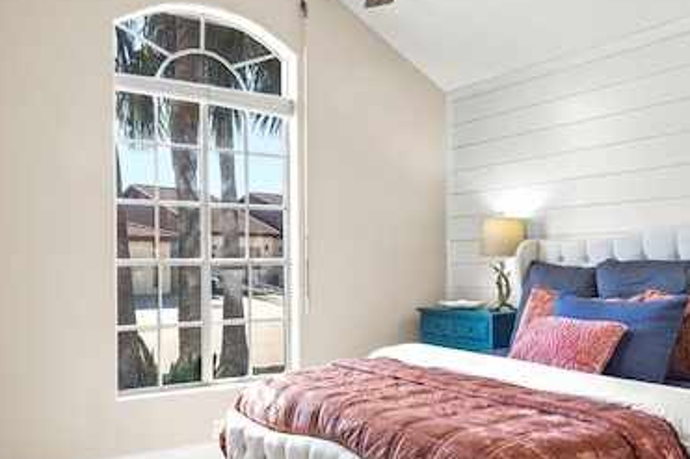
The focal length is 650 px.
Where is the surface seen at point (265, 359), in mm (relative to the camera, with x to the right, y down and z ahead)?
(-548, 888, 4404)

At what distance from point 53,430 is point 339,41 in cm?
314

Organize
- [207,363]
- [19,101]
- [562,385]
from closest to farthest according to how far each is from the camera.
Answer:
[562,385], [19,101], [207,363]

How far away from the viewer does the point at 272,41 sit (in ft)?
14.6

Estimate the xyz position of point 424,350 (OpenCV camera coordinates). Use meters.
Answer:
(0.40, 0.61, 3.31)

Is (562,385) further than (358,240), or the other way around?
(358,240)

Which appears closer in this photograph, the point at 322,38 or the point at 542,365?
the point at 542,365

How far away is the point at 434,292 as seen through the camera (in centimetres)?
506

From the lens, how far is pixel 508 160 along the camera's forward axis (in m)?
4.65

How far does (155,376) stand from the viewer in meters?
3.96

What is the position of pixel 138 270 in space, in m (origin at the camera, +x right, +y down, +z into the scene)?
(-1.27, 0.25, 3.93)

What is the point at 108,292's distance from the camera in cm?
369

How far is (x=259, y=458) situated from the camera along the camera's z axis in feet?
8.75

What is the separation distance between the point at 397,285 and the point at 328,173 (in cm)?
99

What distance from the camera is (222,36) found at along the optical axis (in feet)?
14.2

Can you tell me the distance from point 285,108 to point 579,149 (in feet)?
6.31

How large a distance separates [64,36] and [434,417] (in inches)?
115

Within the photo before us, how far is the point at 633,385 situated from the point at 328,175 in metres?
2.57

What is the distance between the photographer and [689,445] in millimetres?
2157

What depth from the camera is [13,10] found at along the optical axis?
11.3ft

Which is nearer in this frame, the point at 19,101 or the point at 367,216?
the point at 19,101

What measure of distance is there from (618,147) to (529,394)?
2101 mm

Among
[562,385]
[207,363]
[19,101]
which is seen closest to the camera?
[562,385]
